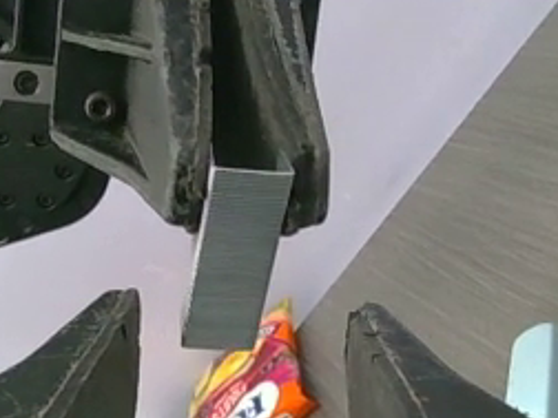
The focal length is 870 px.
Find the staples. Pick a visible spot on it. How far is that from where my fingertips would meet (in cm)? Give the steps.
Where the fingertips would meet: at (239, 318), depth ≈ 14.9 cm
Staples: at (238, 255), depth ≈ 13.8 cm
Forward = object depth - fingertip depth = 13.8 - 14.9 = -1.1 cm
Right of the fingertips ≈ 0.0 cm
Down from the fingertips ≈ -1.1 cm
Straight-line distance = sqrt(forward^2 + right^2 + down^2) = sqrt((-1.1)^2 + 0.0^2 + (-1.1)^2) = 1.6 cm
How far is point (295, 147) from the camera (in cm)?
13.8
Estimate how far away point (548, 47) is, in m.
0.719
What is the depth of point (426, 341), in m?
0.600
